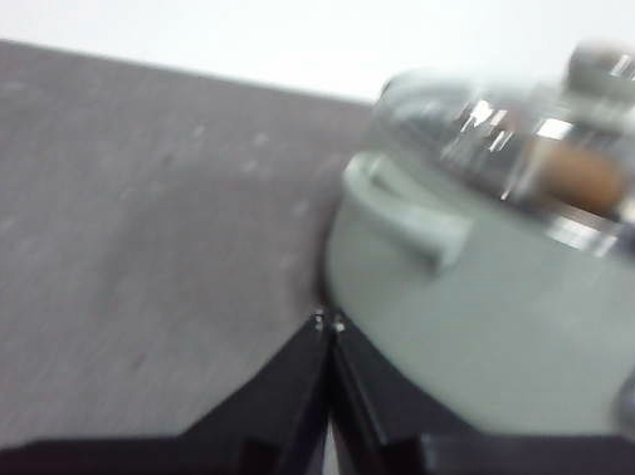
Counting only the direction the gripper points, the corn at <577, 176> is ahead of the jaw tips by 10 in.
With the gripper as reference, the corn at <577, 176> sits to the right.
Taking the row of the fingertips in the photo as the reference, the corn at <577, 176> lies above it.
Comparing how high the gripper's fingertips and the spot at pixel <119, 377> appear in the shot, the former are higher.
